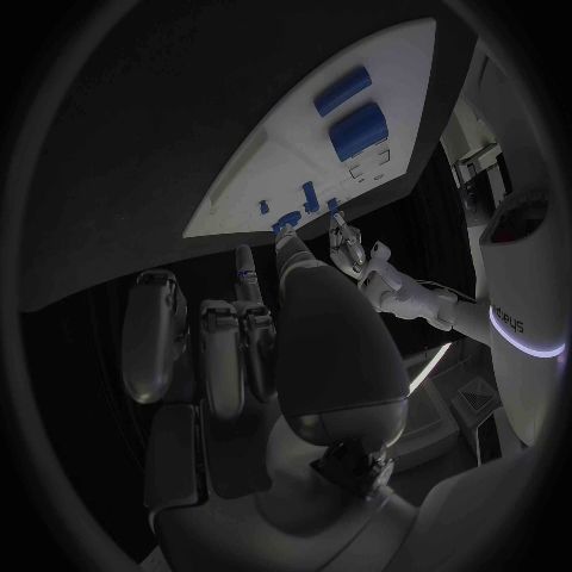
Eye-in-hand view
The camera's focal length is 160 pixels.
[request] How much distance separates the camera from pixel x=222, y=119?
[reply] 4.2 inches
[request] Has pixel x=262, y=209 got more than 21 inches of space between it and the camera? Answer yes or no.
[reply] no
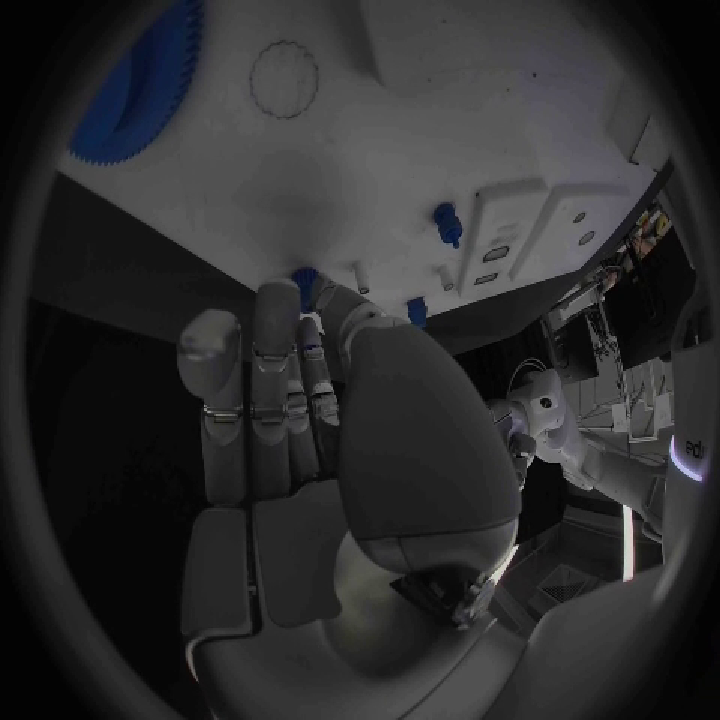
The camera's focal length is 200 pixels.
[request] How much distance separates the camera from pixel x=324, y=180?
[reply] 3.1 inches
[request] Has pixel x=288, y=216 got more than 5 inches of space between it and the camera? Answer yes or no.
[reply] no
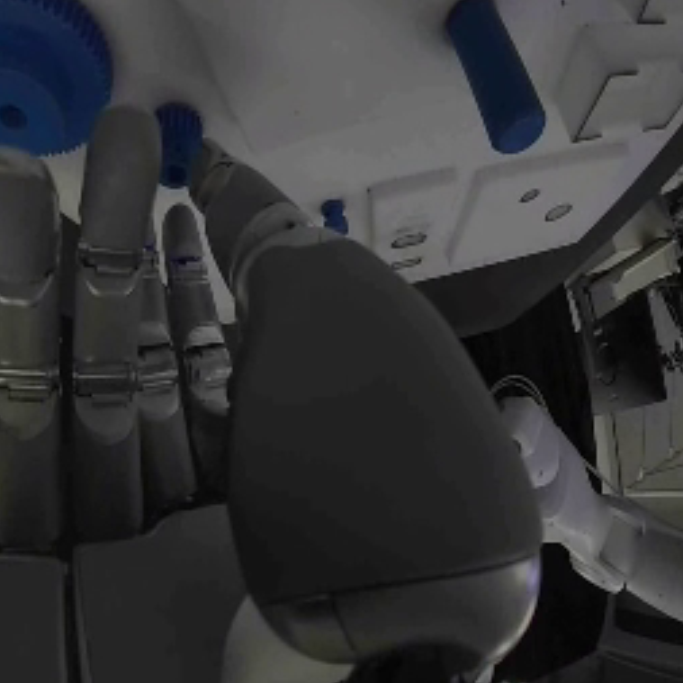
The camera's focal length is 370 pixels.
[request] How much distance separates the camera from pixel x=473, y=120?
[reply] 6.2 inches
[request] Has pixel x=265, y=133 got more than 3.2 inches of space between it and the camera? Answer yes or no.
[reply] yes
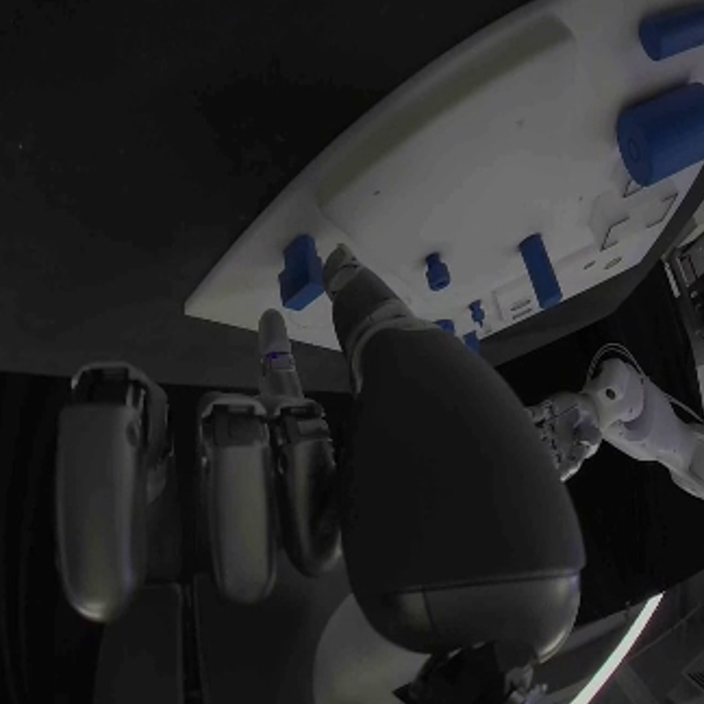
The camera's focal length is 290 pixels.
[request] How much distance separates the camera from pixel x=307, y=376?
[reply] 15.3 inches
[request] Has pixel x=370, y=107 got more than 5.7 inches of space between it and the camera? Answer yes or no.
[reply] no
